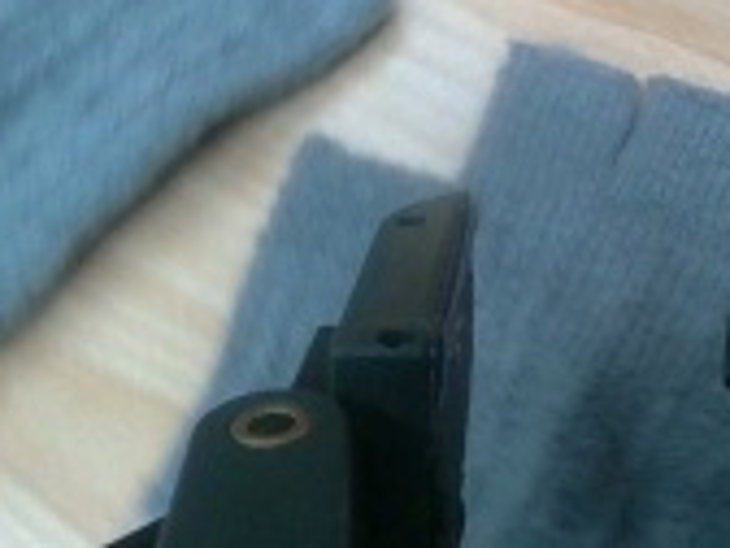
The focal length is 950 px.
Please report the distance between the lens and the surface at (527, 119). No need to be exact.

0.16m.

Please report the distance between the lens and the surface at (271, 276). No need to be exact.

0.17m.

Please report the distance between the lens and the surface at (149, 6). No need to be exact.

0.19m.

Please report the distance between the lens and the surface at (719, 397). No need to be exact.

0.12m.

